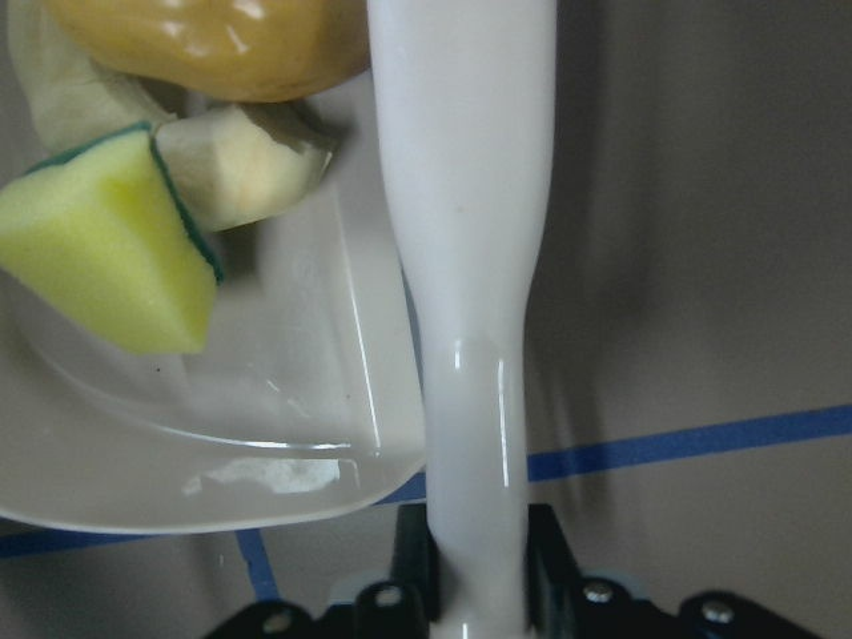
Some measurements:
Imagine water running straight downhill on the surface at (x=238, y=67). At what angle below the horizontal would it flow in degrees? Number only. 48
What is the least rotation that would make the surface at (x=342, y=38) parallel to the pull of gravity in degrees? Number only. 27
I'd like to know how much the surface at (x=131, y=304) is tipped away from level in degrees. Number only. 28
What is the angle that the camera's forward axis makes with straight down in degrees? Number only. 16
